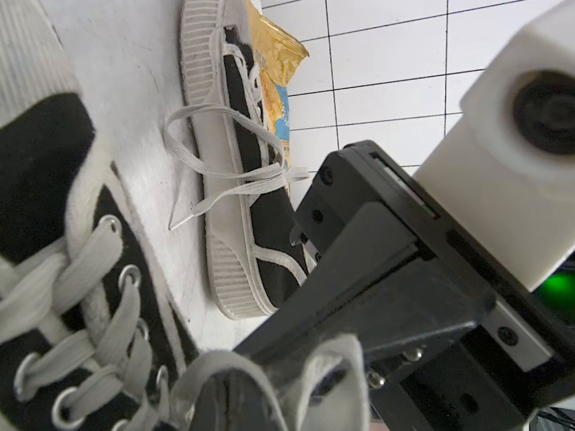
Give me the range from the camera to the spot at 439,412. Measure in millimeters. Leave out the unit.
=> 143
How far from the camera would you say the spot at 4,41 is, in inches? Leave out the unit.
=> 2.8
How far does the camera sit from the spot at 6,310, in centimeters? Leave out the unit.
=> 6.8
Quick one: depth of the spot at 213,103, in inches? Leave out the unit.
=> 9.5
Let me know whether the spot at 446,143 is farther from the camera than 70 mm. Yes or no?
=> yes
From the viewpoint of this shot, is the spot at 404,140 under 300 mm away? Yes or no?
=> no
